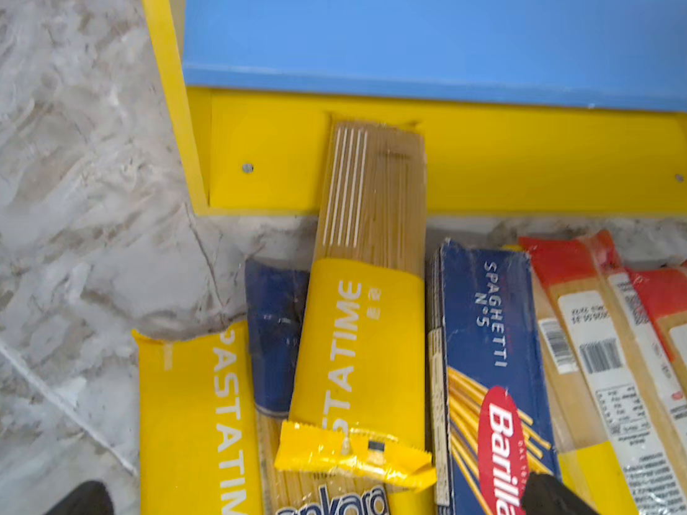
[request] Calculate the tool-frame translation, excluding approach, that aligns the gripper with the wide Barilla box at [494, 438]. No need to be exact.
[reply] right: 11 cm, then down: 11 cm
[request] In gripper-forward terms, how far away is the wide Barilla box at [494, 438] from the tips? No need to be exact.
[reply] about 12 cm
